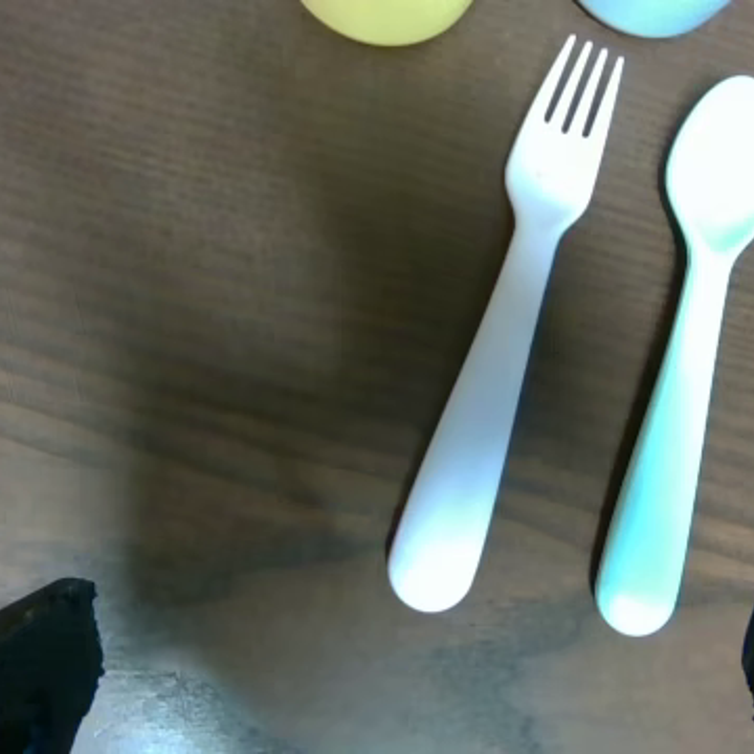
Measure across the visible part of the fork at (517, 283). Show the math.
True span ≈ 16.8 cm
Edges: (418, 607), (590, 47)
Apparent span = √((590 - 418)² + (607 - 47)²) = 586 px
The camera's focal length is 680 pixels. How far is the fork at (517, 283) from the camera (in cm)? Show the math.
Distance = focal length × true span / apparent span = 680 × 16.8 / 586 = 19.5 cm
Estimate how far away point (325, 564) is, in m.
0.171
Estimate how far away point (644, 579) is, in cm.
17.4
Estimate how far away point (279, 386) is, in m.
0.176
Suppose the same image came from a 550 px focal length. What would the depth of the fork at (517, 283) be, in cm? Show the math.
Distance = focal length × true span / apparent span = 550 × 16.8 / 586 = 15.8 cm
